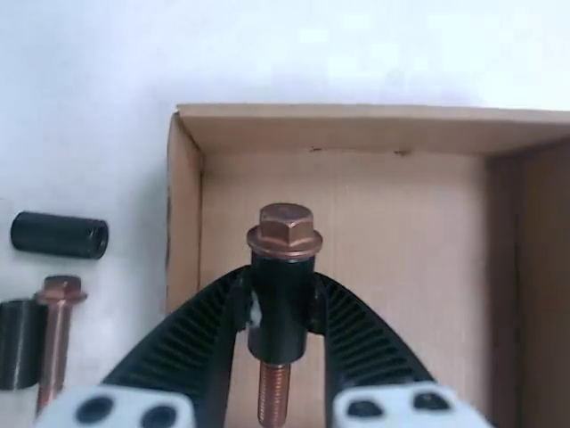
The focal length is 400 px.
Please tell me the depth of the bolt located at x=54, y=343 as seen from the camera. [cm] No need to be exact. Number only.
17
Please tell me the depth of the cardboard box located at x=356, y=130 as seen from the camera. [cm] No need to be exact. Number only.
16
Please tell me the depth of pixel x=475, y=157 as seen from the camera. [cm] No need to be exact. Number only.
19
Please tell me the depth of the black sleeve located at x=60, y=235 as seen from the camera. [cm] No need to be exact. Number only.
17
Please tell me the depth of pixel x=49, y=163 as seen from the camera. [cm] No need to be exact. Number only.
18
Please tell me the depth of pixel x=199, y=393 as seen from the camera. [cm] No need to be exact. Number only.
8
which one closer to camera, pixel x=104, y=317 or pixel x=289, y=349?
pixel x=289, y=349
